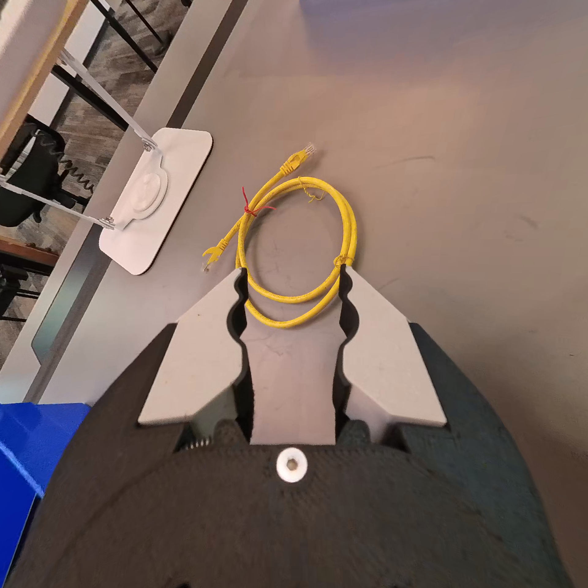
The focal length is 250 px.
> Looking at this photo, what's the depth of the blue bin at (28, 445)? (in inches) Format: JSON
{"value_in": 8.0}
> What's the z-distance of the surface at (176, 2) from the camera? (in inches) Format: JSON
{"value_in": 94.2}
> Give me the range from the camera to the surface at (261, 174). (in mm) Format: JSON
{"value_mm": 285}
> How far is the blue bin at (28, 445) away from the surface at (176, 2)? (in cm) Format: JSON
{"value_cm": 378.7}
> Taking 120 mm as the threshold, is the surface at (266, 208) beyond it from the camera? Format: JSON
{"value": true}
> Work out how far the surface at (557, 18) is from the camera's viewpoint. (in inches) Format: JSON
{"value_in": 7.2}
